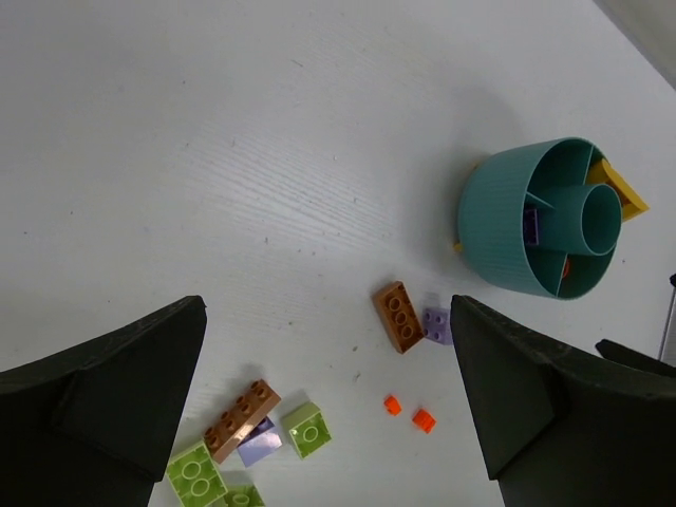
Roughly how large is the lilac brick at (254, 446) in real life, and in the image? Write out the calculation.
True size: about 3.3 cm
Opposite edges: (241, 457), (276, 429)
Size in pixels = sqrt((276 - 241)^2 + (457 - 429)^2) = 45 px
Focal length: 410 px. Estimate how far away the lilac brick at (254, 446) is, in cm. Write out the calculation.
Depth = focal length * true size / size in pixels = 410 * 3.3 / 45 = 30.1 cm
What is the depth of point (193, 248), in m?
0.312
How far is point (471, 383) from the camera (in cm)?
12.8
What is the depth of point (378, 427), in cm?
40.4
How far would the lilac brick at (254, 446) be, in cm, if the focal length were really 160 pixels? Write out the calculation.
Depth = focal length * true size / size in pixels = 160 * 3.3 / 45 = 11.7 cm
